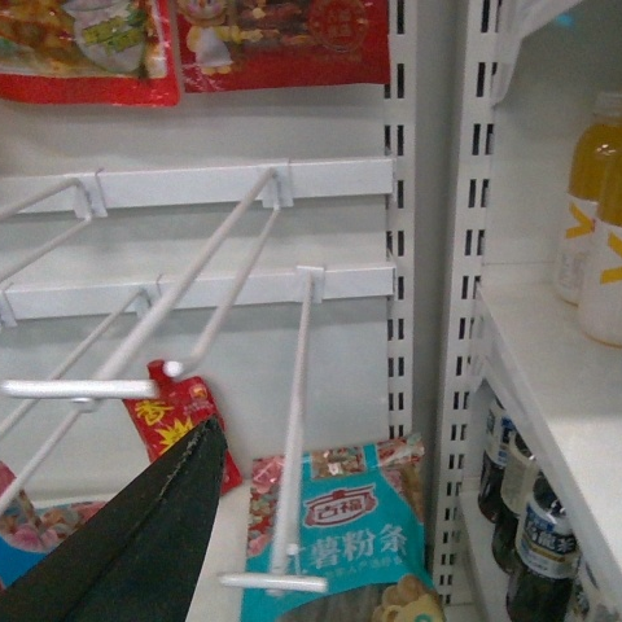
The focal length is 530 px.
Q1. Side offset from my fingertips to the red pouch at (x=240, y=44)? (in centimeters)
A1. left: 11.0

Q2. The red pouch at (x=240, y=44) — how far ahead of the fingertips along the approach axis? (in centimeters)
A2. 33.8

